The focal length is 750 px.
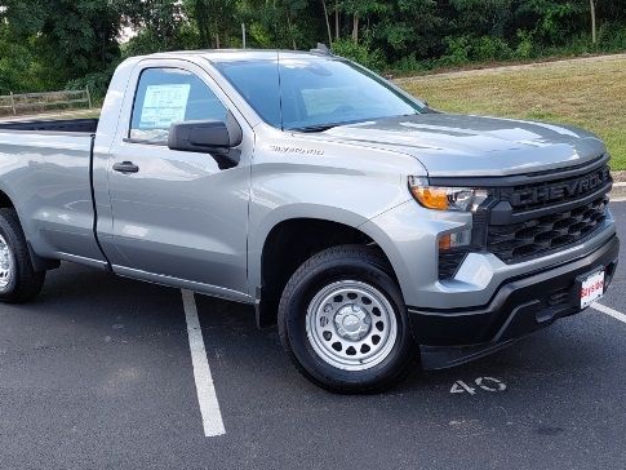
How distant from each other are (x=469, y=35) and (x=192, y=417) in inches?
1423

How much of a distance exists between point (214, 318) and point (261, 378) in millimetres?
1229

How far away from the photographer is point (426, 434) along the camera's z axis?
3725 mm

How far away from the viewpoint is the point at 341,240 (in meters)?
4.39

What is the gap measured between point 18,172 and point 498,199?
3.77 m

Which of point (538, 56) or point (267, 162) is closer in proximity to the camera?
point (267, 162)

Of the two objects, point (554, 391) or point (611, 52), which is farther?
point (611, 52)

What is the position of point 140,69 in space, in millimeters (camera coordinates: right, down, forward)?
(-1176, -1128, 5053)

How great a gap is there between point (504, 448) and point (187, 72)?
2.93 m

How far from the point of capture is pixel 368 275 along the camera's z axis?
3940 millimetres

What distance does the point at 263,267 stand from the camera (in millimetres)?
4328

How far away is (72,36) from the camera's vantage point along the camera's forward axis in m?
38.3

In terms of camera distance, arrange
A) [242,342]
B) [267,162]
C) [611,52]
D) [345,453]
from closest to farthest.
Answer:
[345,453]
[267,162]
[242,342]
[611,52]

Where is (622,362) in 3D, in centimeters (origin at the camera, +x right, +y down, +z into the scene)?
(182, 75, 451)

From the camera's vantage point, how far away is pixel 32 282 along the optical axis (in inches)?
236

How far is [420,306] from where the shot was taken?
3.73 m

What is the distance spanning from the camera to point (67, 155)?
5.28 m

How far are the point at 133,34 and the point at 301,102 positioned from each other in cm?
3821

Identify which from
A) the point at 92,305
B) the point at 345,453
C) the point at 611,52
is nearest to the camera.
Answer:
the point at 345,453

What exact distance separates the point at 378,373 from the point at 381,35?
110 feet

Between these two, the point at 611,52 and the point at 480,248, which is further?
the point at 611,52

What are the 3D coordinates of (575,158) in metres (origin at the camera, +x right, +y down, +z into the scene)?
(1.36, -0.40, 3.97)

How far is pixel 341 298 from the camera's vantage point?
415 cm
